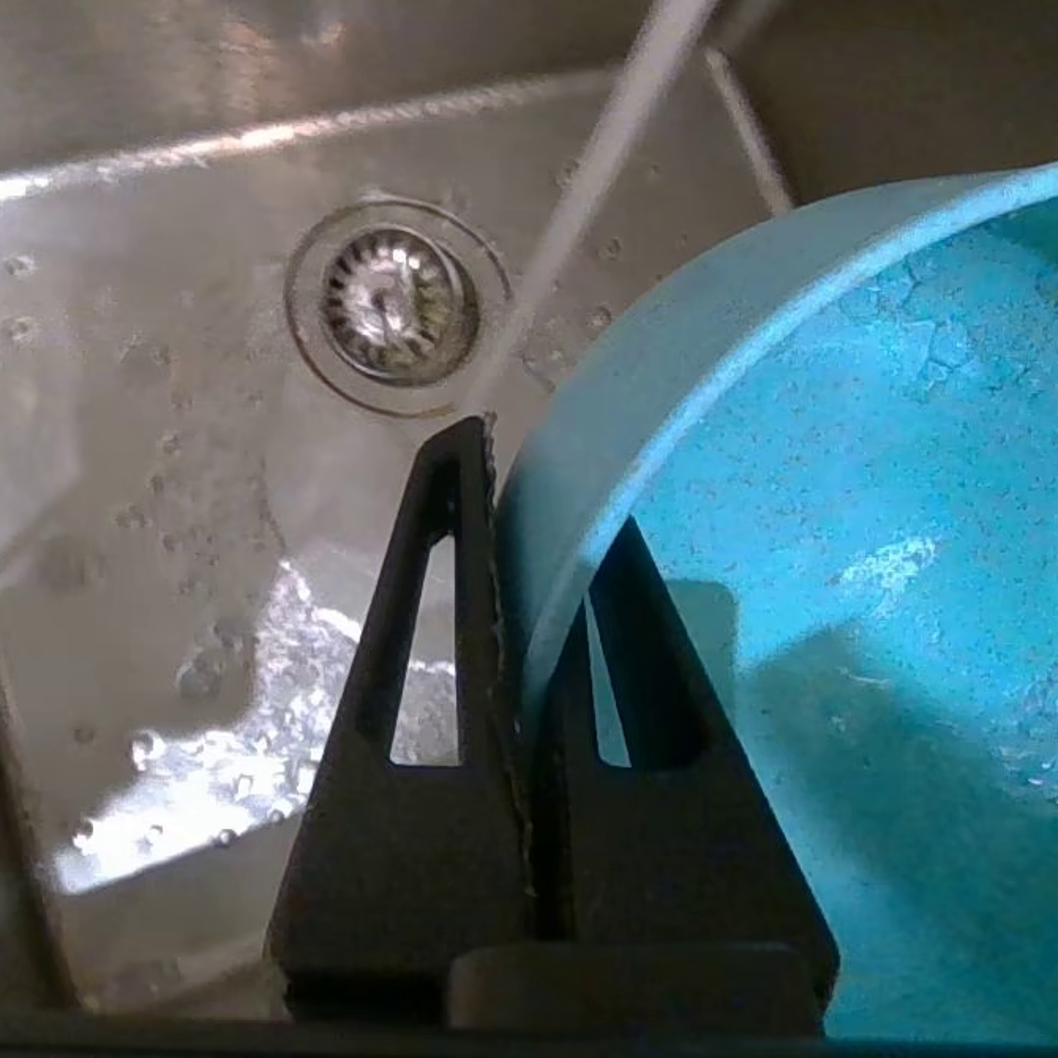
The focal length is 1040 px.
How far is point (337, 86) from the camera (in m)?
0.50
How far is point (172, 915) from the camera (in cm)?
42.2
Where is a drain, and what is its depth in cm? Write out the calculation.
Location: (392, 286)
Edge pixels: (296, 254), (473, 345)
Size in the image = √((473 - 296)² + (345 - 254)²) = 199 px
True size ≈ 9.8 cm
Depth = focal length · true size / size in the image = 1040 · 9.8 / 199 = 51.2 cm
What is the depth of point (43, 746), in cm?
42.6
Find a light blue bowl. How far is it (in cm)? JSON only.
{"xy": [989, 423], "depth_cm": 14.8}
